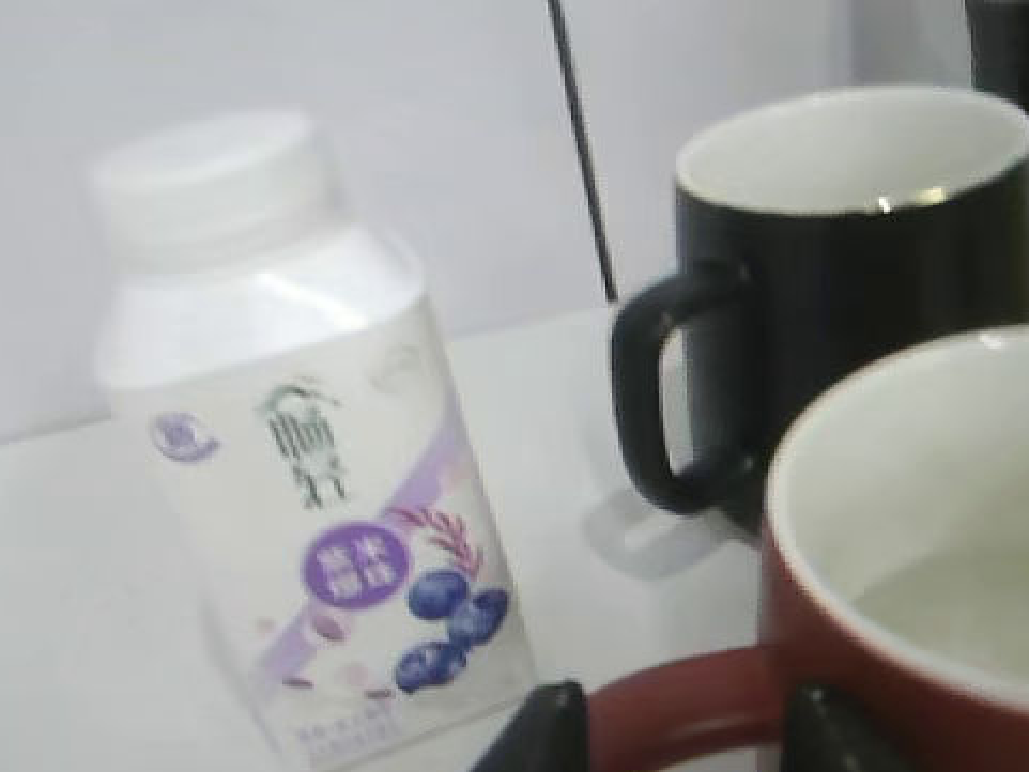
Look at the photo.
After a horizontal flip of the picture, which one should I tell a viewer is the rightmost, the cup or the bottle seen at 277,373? the bottle
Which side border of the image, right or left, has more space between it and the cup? left
